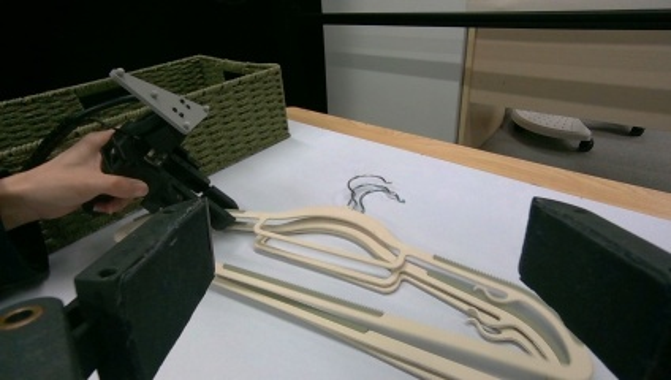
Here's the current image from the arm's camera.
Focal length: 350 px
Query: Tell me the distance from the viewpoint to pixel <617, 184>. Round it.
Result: Approximately 43cm.
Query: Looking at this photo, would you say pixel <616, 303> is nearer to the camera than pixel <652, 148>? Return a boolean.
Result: True
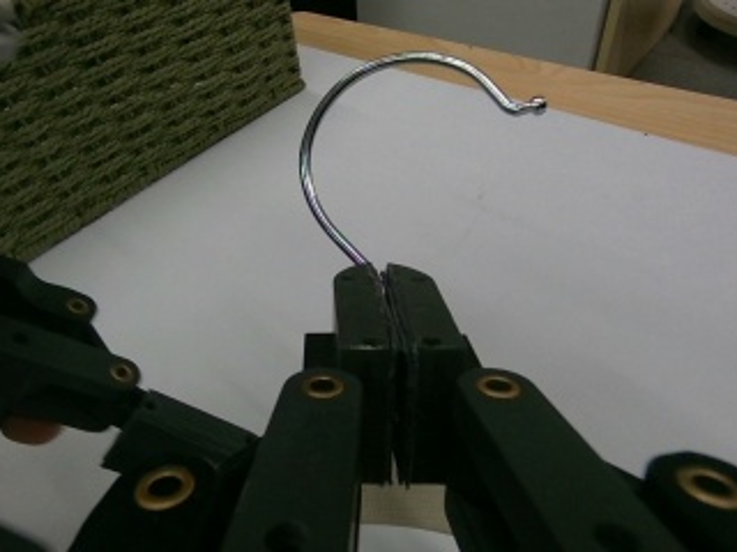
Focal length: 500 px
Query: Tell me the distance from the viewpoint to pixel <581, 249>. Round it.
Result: Approximately 24cm.
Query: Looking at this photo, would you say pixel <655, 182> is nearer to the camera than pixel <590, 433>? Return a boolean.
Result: False
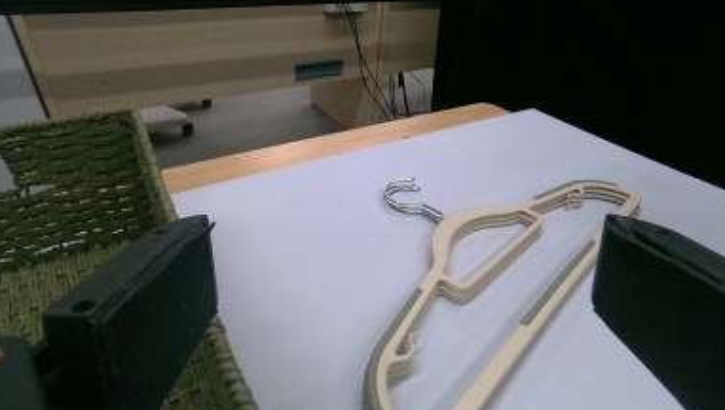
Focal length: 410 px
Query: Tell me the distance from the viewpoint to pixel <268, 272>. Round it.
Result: Approximately 35cm.
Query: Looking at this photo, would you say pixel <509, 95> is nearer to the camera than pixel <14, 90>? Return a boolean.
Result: False
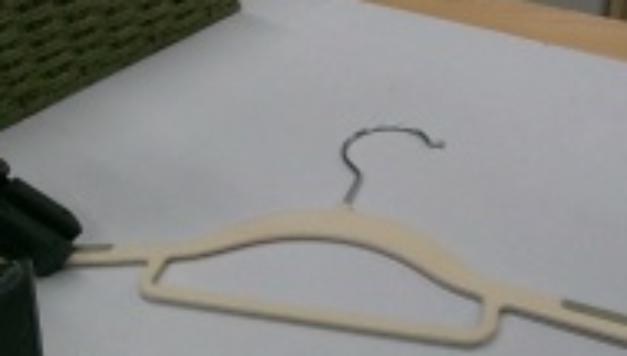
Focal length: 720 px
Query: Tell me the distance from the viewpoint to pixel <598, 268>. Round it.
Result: Approximately 30cm.
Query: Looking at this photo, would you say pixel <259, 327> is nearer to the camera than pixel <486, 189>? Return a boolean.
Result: True
